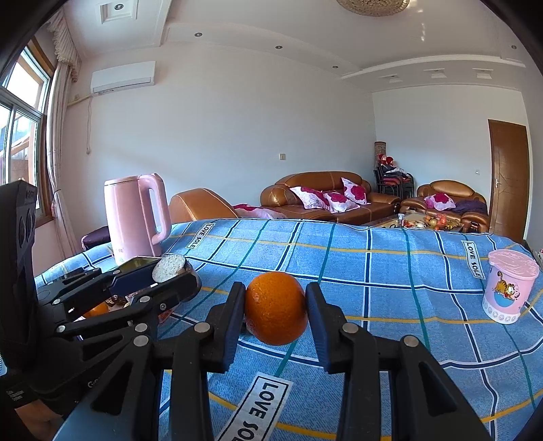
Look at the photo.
Input: Does the spot at pixel (372,166) or the spot at pixel (303,65) sit farther from the camera?
Output: spot at pixel (372,166)
Input: The spot at pixel (250,382) vs the spot at pixel (298,85), which is nearer the lens?
Output: spot at pixel (250,382)
Input: What's the z-distance of the spot at pixel (391,213) from the camera? In m, please. Just the number.
Output: 2.80
Input: Which is closer to where the photo was taken from, the spot at pixel (312,106) or the spot at pixel (153,252)?
Output: spot at pixel (153,252)
Input: How distant is the spot at pixel (298,85) from the spot at pixel (391,213)? In m, please. Just the number.
Output: 2.44
